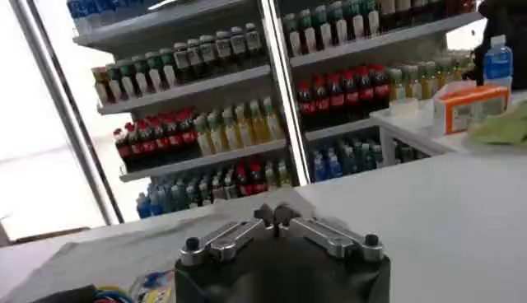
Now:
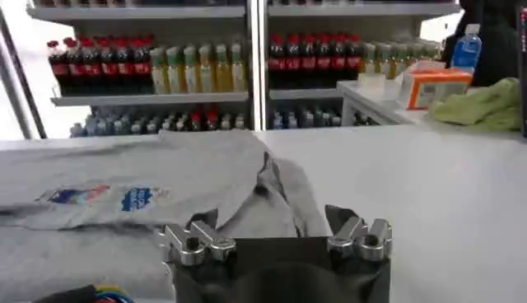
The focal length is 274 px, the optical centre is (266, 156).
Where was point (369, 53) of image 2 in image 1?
[396, 78]
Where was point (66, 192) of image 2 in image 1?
[150, 274]
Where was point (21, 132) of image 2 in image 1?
[99, 209]
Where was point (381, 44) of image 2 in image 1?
[407, 67]
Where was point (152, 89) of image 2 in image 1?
[200, 153]
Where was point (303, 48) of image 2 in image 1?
[329, 87]
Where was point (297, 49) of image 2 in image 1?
[324, 90]
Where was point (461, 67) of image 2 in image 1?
[495, 79]
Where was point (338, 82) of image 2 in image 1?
[371, 114]
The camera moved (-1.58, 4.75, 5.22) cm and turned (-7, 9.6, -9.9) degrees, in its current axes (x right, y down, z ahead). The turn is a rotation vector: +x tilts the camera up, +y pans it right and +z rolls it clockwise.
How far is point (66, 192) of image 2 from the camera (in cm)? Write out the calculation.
Same point in image 1: (150, 274)
Lens distortion: small
Without the rotation = (150, 274) rotated by (7, -9.6, 9.9) degrees = (80, 219)
Parallax in y = 219 - 192 = 27 px
Pixels from centre = 219 - 156 = 63 px
Depth = (focal length × move down - pixels from centre × move ahead) / parallax = (274 × 4.75 - 63 × 5.22) / 27 = (1301.5 - 328.86) / 27 = 972.64 / 27 = 36.0 cm
